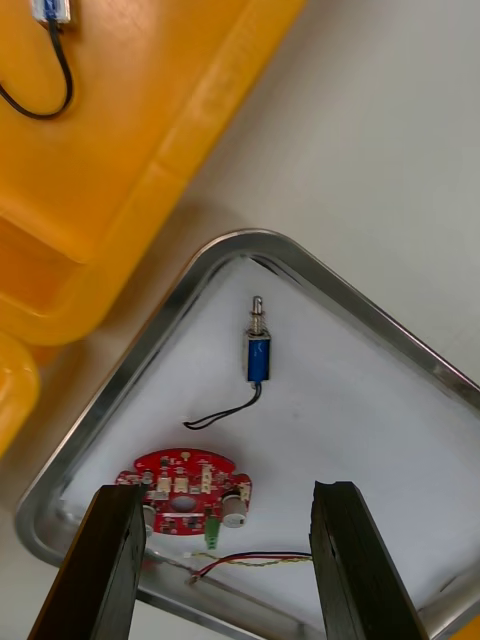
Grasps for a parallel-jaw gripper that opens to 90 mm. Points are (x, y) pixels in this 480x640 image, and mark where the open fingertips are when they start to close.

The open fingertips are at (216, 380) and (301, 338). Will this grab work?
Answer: Yes

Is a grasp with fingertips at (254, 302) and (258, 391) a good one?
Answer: No

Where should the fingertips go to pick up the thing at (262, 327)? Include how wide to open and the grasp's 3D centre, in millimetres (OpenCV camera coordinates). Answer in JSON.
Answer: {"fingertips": [[228, 352], [284, 350]], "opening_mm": 35, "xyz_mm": [16, 26, 245]}

